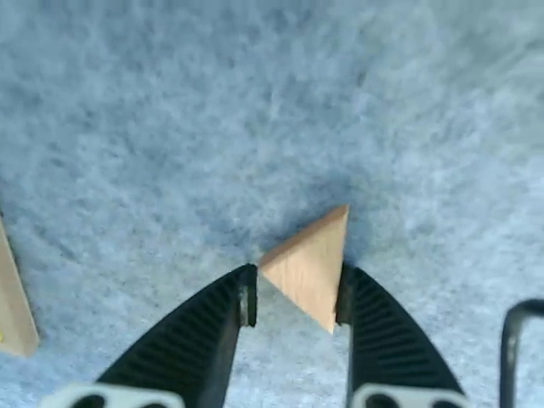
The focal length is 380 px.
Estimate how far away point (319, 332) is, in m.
0.14
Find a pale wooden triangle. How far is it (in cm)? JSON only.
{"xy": [308, 259], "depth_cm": 10.4}
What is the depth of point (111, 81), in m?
0.09
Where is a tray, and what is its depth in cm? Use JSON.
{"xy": [13, 319], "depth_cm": 15.0}
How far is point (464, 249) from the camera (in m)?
0.11
